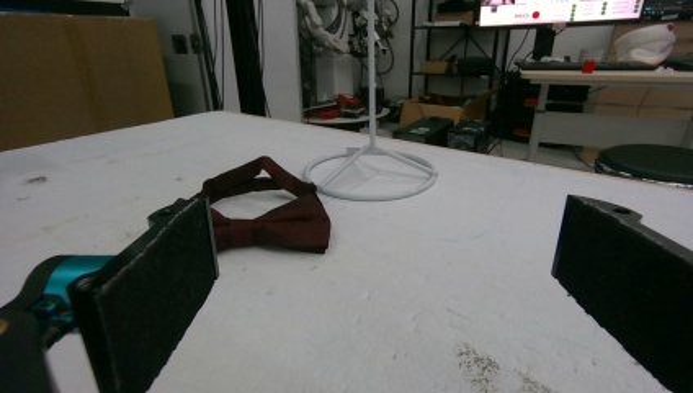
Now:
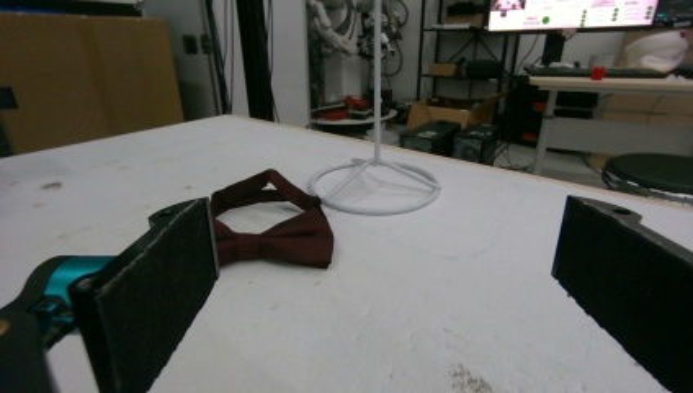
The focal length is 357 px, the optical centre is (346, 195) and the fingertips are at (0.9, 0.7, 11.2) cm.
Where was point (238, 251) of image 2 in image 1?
[232, 237]
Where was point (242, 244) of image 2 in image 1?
[236, 230]
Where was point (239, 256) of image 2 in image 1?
[232, 242]
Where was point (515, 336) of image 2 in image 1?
[521, 314]
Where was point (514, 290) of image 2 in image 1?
[517, 270]
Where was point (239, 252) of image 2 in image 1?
[232, 239]
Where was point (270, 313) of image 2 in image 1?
[266, 298]
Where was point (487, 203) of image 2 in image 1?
[486, 188]
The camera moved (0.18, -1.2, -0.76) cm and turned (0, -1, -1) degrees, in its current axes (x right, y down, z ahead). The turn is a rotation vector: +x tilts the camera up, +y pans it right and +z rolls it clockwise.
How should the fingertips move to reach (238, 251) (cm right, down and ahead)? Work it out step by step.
Match in image 1: (232, 237)
Lens distortion: small
With the camera's turn undone = (232, 237) rotated by (0, 1, 1) degrees = (238, 235)
Shift in y = 235 - 251 = -16 px
Pixels from centre = 235 - 195 = 40 px
Depth = (focal length * move down - pixels from centre * move ahead) / shift = (357 * (-1.2) - 40 * (-0.76)) / (-16) = (-428.4 - (-30.4)) / (-16) = -398 / (-16) = 24.9 cm
Right of the camera = (x - centre x) * depth / focal length = (238 - 346) * 24.9 / 357 = -7.5 cm
Down from the camera = (y - centre y) * depth / focal length = (251 - 195) * 24.9 / 357 = 3.9 cm
Offset = (right, down, depth) - fingertips = (-7.5, 3.9, 24.9) - (0.9, 0.7, 11.2) = (-8.4, 3.2, 13.7) cm
Would the fingertips close on that exact spot? no
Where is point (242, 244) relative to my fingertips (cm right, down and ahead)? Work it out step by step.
Match in image 1: (236, 230)
Lens distortion: small
With the camera's turn undone = (236, 230) rotated by (0, 1, 1) degrees = (242, 228)
Shift in y = 228 - 244 = -16 px
Pixels from centre = 228 - 195 = 33 px
Depth = (focal length * move down - pixels from centre * move ahead) / shift = (357 * (-1.2) - 33 * (-0.76)) / (-16) = (-428.4 - (-25.08)) / (-16) = -403.32 / (-16) = 25.2 cm
Right of the camera = (x - centre x) * depth / focal length = (242 - 346) * 25.2 / 357 = -7.3 cm
Down from the camera = (y - centre y) * depth / focal length = (244 - 195) * 25.2 / 357 = 3.5 cm
Offset = (right, down, depth) - fingertips = (-7.3, 3.5, 25.2) - (0.9, 0.7, 11.2) = (-8.2, 2.8, 14.0) cm
Would the fingertips close on that exact spot? no
